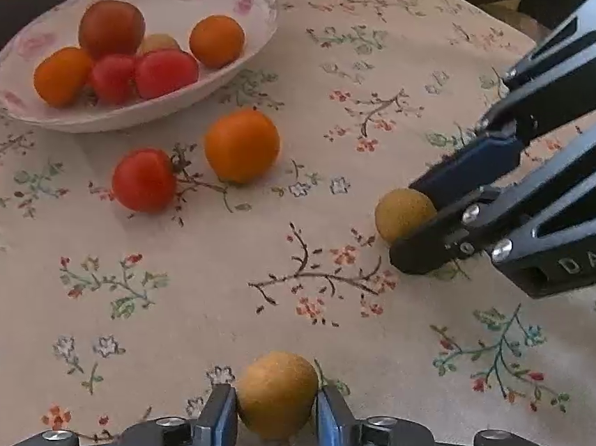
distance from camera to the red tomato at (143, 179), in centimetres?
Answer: 21.8 centimetres.
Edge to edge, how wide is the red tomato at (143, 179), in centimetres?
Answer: 3.0 centimetres.
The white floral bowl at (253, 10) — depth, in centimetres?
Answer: 29.8 centimetres.
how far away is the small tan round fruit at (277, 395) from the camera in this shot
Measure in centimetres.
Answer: 14.8 centimetres.
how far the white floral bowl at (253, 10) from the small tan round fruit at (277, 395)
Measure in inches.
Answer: 10.0 inches.
